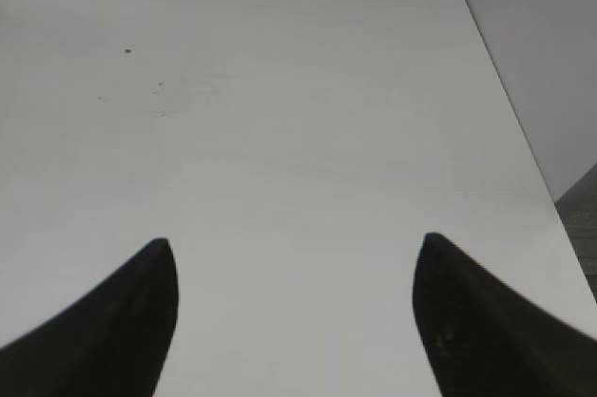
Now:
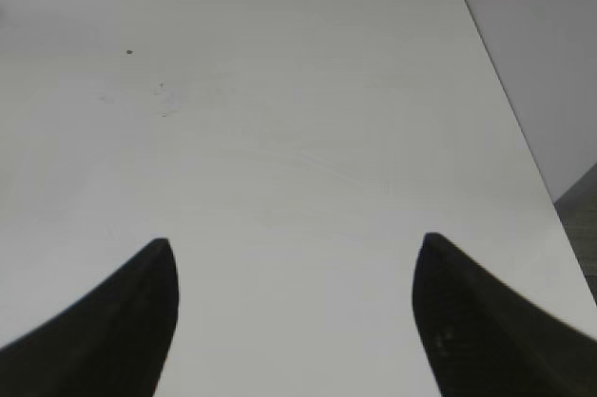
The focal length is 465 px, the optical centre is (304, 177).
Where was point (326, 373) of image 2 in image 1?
[326, 374]
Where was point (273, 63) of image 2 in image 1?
[272, 62]
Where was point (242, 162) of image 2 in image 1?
[242, 162]
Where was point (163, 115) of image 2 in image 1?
[162, 115]
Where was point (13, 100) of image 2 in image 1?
[11, 100]
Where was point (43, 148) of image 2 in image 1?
[41, 148]
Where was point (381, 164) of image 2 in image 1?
[381, 164]
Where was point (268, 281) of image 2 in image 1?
[268, 282]
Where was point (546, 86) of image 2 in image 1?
[546, 86]
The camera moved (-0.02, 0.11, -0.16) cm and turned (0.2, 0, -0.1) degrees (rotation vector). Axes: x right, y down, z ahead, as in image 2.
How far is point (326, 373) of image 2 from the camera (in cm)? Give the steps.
In image 1: (326, 374)
Lens distortion: small
Without the rotation = (326, 374) rotated by (-0.2, 0, 0.1) degrees = (326, 376)
Parallax in y = 376 − 373 = 3 px, too small to triangulate
Depth ≈ 31.0 cm
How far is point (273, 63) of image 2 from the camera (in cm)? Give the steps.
In image 1: (272, 62)
Lens distortion: small
Without the rotation = (272, 62) rotated by (-0.2, 0, 0.1) degrees = (272, 64)
Parallax in x = 272 − 273 = -1 px, too small to triangulate
Depth ≈ 48.5 cm
